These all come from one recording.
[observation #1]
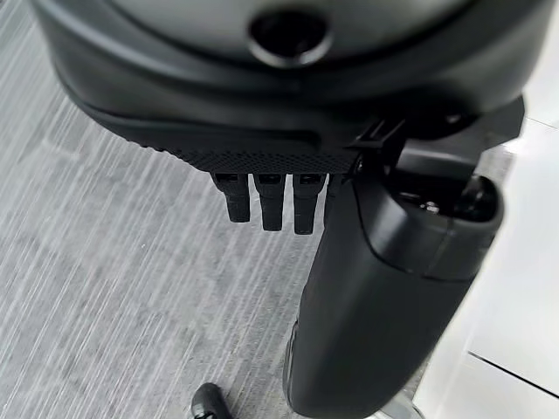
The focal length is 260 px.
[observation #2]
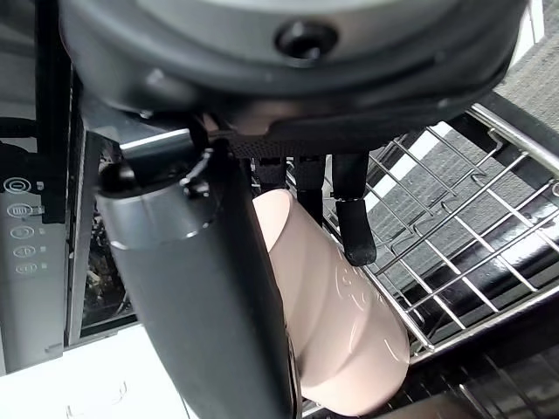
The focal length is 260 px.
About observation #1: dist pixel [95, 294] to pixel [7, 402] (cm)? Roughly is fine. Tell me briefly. Between pixel [95, 294] and pixel [7, 402], the distance is 36 centimetres.
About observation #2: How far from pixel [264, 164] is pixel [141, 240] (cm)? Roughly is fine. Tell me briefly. Straight-line distance, pixel [141, 240] to pixel [264, 164]: 12 centimetres.
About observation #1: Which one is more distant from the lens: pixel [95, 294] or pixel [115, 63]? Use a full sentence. As for pixel [95, 294] and pixel [115, 63], the farther away is pixel [95, 294].
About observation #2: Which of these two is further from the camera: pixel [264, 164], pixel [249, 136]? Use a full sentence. In terms of distance to the camera, between pixel [264, 164] and pixel [249, 136] the larger belongs to pixel [264, 164].
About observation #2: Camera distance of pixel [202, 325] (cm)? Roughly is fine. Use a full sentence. From where the picture was taken, pixel [202, 325] is about 6 centimetres away.
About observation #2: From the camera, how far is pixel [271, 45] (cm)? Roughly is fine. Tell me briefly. Pixel [271, 45] sits 4 centimetres from the camera.
